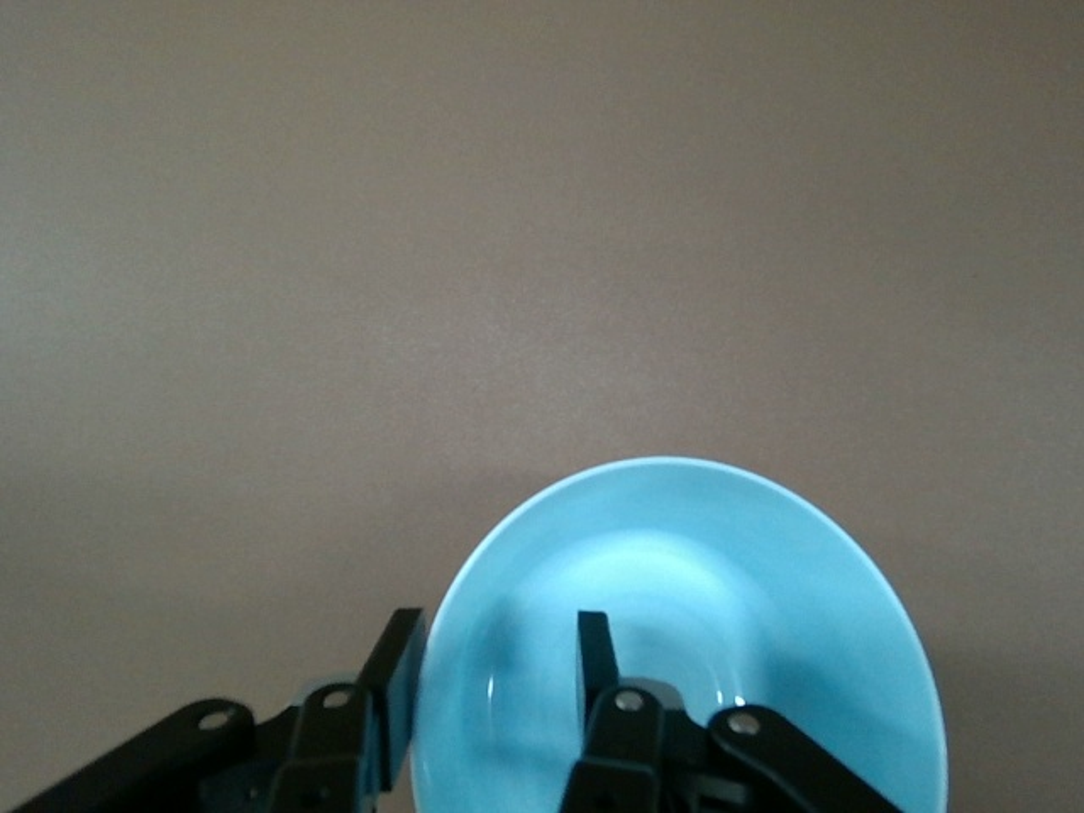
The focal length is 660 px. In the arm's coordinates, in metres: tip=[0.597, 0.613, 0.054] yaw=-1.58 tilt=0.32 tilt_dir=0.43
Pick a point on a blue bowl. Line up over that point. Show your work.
Blue bowl: pixel (739, 597)
Going straight down, the gripper lands at: (527, 624)
Gap right in the image ~ 0.064 m
Gap up in the image ~ 0.009 m
Image right, in the arm's axes = (cos(yaw), sin(yaw)) = (cos(-1.58), sin(-1.58)) = (-0.009, -1.000)
Image up, in the arm's axes = (-sin(yaw), cos(yaw)) = (1.000, -0.009)
Move = gap right * image right + gap up * image up = 0.064 * (-0.009, -1.000) + 0.009 * (1.000, -0.009) = (0.008, -0.064) m
Goal = tip + move = (0.597, 0.613) + (0.008, -0.064) = (0.605, 0.549) m
Distance to move = sqrt(0.008**2 + (-0.064)**2) = 0.064 m
Lined up to begin with (within 0.02 m)? 0.064 >= 0.02, so no
